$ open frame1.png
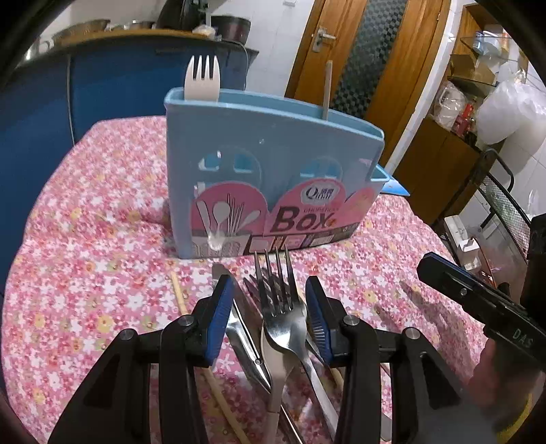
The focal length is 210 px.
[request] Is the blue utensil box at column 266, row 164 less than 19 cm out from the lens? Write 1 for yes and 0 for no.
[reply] 1
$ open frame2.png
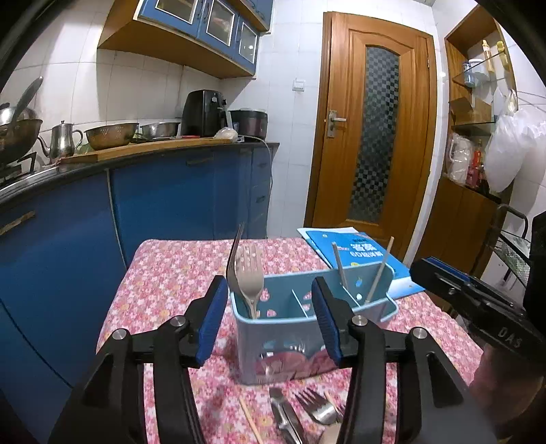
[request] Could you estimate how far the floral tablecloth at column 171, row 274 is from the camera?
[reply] Around 33.9 cm
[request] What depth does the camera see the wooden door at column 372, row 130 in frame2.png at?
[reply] Around 114.6 cm
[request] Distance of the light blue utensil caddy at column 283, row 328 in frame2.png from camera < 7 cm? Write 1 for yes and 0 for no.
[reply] 0
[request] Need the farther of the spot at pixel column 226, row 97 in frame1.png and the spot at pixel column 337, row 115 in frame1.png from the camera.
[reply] The spot at pixel column 337, row 115 in frame1.png
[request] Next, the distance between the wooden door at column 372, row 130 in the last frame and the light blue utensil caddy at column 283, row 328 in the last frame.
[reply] Around 138.2 cm
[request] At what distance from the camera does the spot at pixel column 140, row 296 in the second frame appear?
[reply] Around 27.1 cm
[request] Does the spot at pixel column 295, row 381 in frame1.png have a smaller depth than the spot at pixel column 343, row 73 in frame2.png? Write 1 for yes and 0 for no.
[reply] 1
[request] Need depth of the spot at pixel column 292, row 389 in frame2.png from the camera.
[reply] Around 18.0 cm
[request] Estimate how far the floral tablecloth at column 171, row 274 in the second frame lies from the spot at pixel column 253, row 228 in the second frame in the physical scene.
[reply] Around 108.8 cm
